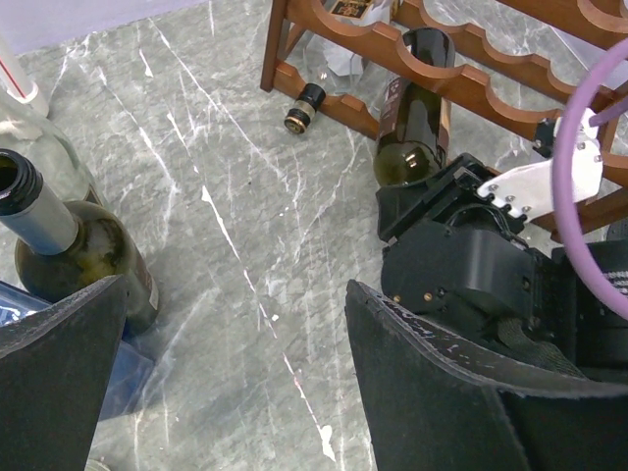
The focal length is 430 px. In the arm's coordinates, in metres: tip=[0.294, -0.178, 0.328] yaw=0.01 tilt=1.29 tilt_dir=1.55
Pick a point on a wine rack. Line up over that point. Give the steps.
Wine rack: at (596, 20)
Where the gripper would land: (217, 373)
Gap right in the image: about 0.272 m
Gap up in the image: about 0.239 m
Image right, in the arm's axes = (cos(yaw), sin(yaw)) = (cos(0.01), sin(0.01)) = (1.000, 0.010)
Image up, in the arm's axes = (-sin(yaw), cos(yaw)) = (-0.010, 1.000)
Move = gap right * image right + gap up * image up = 0.272 * (1.000, 0.010) + 0.239 * (-0.010, 1.000) = (0.270, 0.242) m
New position = tip + move = (0.294, -0.178) + (0.270, 0.242) = (0.564, 0.064) m
Length of the move = sqrt(0.270^2 + 0.242^2) = 0.363 m
Lined up before moving (within 0.02 m)? 0.363 >= 0.02, so no
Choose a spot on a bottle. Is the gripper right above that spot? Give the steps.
Bottle: at (76, 249)
Where the gripper would land: (217, 373)
Gap right in the image: about -0.091 m
Gap up in the image: about 0.048 m
Image right, in the arm's axes = (cos(yaw), sin(yaw)) = (cos(0.01), sin(0.01)) = (1.000, 0.010)
Image up, in the arm's axes = (-sin(yaw), cos(yaw)) = (-0.010, 1.000)
Move = gap right * image right + gap up * image up = -0.091 * (1.000, 0.010) + 0.048 * (-0.010, 1.000) = (-0.091, 0.047) m
New position = tip + move = (0.294, -0.178) + (-0.091, 0.047) = (0.203, -0.131) m
Length of the move = sqrt((-0.091)^2 + 0.047^2) = 0.102 m
Lined up (within 0.02 m)? 0.102 >= 0.02, so no
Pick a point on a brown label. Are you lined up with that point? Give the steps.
Brown label: at (388, 115)
Where the gripper would land: (217, 373)
Gap right in the image: about 0.170 m
Gap up in the image: about 0.259 m
Image right, in the arm's axes = (cos(yaw), sin(yaw)) = (cos(0.01), sin(0.01)) = (1.000, 0.010)
Image up, in the arm's axes = (-sin(yaw), cos(yaw)) = (-0.010, 1.000)
Move = gap right * image right + gap up * image up = 0.170 * (1.000, 0.010) + 0.259 * (-0.010, 1.000) = (0.167, 0.261) m
New position = tip + move = (0.294, -0.178) + (0.167, 0.261) = (0.461, 0.083) m
Length of the move = sqrt(0.167^2 + 0.261^2) = 0.310 m
Lined up (within 0.02 m)? 0.310 >= 0.02, so no
